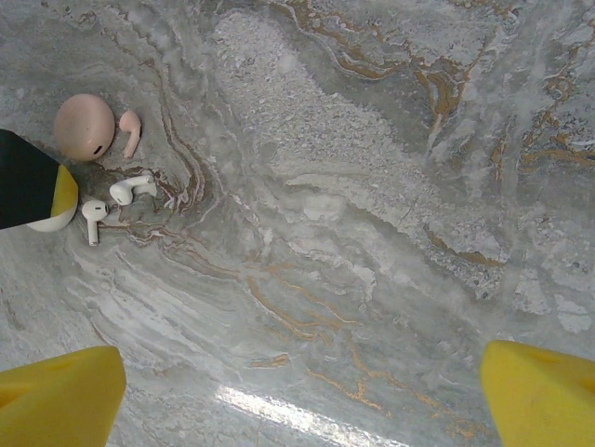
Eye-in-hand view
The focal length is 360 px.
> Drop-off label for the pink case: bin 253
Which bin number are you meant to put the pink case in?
The pink case should go in bin 253.
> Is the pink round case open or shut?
Shut
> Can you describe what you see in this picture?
A grey marbled surface holds a pink round case, a pink earbud and two white earbuds, with a black and yellow object partly covering a white item at the left and yellow gripper tips at the lower corners.
> Along the direction of approach, how far does the pink round case located at column 83, row 126 lie ahead of the tips? Use inches.
7.6 inches.
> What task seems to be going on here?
Picking up or sorting earbuds and cases
> To aim at the pink round case located at column 83, row 126, where should the TCP go, across and up or down? Use inches.
Left by 6.1 inches, up by 1.0 inches.
> Gripper-to-pink earbud located at column 131, row 122 alignment offset, please. Use inches.
Left by 4.7 inches, up by 1.1 inches.
